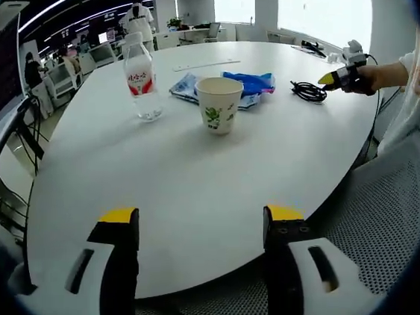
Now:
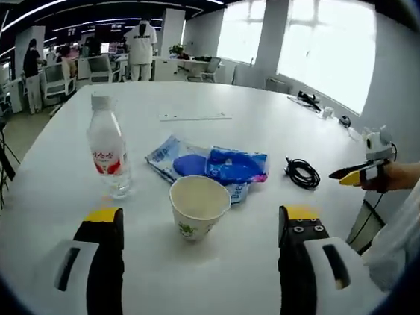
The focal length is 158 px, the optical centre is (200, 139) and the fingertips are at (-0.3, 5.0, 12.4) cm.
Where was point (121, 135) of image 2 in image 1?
[150, 60]
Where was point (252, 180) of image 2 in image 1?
[262, 91]
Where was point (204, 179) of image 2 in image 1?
[219, 78]
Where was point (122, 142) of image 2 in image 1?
[152, 66]
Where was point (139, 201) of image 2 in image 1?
[168, 120]
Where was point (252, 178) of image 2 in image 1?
[262, 90]
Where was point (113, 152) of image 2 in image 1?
[146, 71]
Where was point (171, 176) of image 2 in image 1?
[193, 97]
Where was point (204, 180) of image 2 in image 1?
[221, 79]
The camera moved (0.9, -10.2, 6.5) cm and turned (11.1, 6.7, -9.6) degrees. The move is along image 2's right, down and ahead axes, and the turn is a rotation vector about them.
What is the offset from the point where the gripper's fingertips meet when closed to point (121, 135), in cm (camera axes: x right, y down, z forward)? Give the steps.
Match in image 1: (150, 60)
Lens distortion: too large to triangulate
Estimated depth ~ 19.2 cm
Right of the camera ~ -10.7 cm
Down from the camera ~ -0.5 cm
Offset = (right, down, depth) - fingertips = (-10.7, -0.5, 19.2) - (-0.3, 5.0, 12.4) = (-10.4, -5.5, 6.8) cm
Would closing now pinch that exact spot? no
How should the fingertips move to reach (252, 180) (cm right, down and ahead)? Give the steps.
Match in image 1: (262, 91)
Lens distortion: too large to triangulate
Estimated depth ~ 29.2 cm
Right of the camera ~ 10.2 cm
Down from the camera ~ 8.0 cm
Offset = (right, down, depth) - fingertips = (10.2, 8.0, 29.2) - (-0.3, 5.0, 12.4) = (10.5, 3.0, 16.8) cm
Would closing now pinch that exact spot? no
